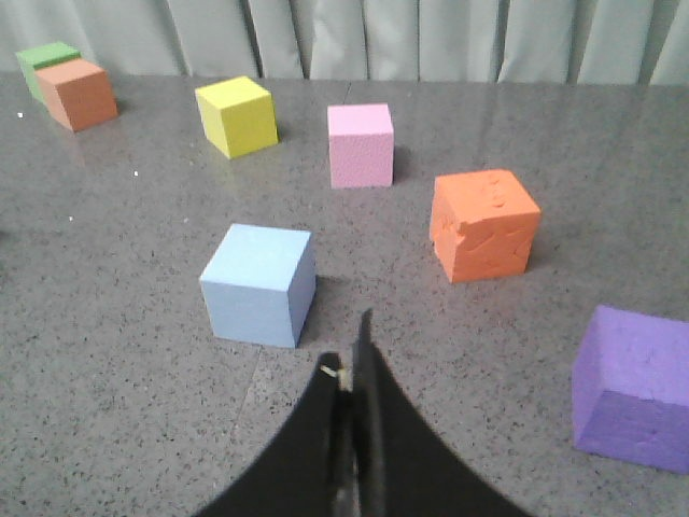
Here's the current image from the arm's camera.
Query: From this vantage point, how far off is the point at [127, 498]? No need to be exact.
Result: 29 centimetres.
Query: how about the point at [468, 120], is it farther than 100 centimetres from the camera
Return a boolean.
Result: False
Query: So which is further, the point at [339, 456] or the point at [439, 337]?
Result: The point at [439, 337].
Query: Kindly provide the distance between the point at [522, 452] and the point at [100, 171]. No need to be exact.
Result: 48 centimetres.
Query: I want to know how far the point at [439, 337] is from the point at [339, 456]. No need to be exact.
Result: 30 centimetres.
